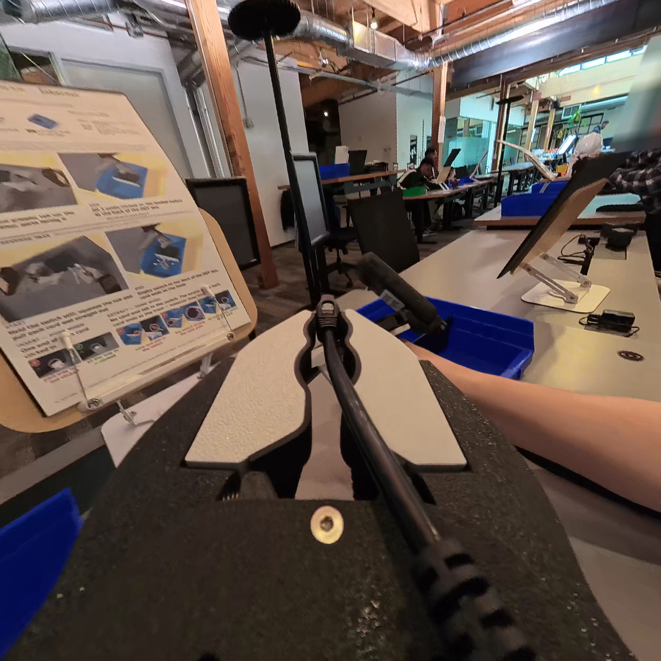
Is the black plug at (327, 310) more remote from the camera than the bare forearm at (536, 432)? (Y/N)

N.

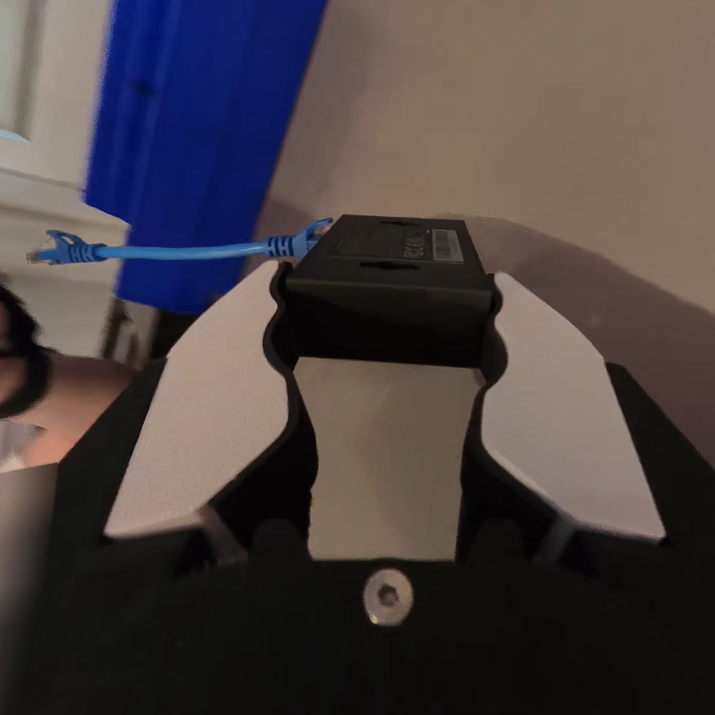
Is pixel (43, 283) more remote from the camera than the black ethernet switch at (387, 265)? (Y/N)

Y.

